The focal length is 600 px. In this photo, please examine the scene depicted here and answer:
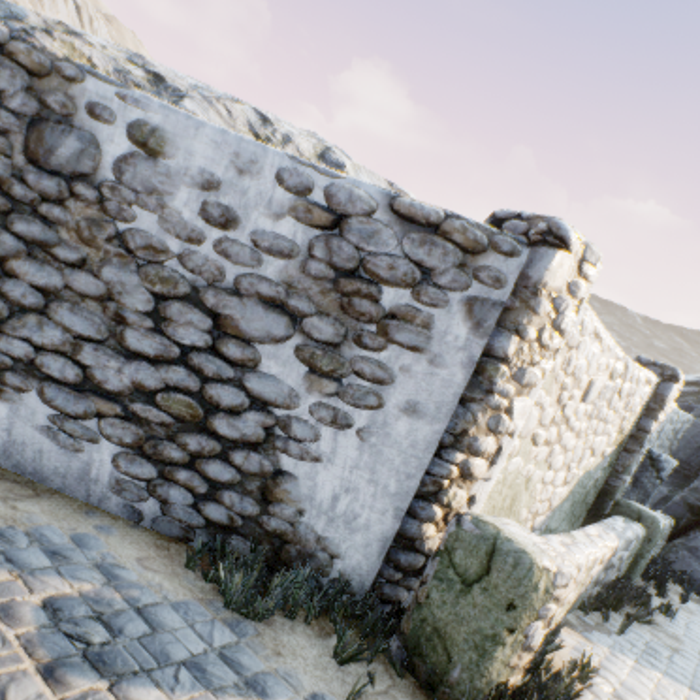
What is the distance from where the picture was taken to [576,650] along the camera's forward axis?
18.6 feet

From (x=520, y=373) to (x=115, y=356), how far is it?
116 inches

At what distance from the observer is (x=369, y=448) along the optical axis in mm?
4385

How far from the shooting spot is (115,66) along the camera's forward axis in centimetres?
1356

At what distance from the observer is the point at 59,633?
2.90m

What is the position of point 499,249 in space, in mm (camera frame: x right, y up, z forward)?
(1002, 653, 4302)

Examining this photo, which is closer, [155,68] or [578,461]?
[578,461]

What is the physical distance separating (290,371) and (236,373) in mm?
402

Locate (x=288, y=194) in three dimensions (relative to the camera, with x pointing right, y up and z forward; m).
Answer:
(-0.44, 1.04, 4.33)

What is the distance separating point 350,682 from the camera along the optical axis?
357 centimetres

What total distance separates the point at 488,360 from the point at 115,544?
2.92 m

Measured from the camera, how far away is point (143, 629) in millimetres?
3223

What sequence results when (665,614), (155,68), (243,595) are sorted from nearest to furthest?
(243,595), (665,614), (155,68)

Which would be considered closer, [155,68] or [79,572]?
[79,572]

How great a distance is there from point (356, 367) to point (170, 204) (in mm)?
1742

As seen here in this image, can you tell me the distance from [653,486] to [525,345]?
27.1 ft

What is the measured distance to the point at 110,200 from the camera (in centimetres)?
434

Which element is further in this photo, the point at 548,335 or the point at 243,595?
the point at 548,335

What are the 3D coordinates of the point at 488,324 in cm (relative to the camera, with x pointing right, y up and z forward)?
(95, 15, 433)

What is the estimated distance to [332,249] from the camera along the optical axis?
171 inches

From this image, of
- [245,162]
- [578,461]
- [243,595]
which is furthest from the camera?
[578,461]

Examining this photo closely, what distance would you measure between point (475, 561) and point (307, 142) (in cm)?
1268

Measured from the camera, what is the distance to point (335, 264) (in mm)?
4336
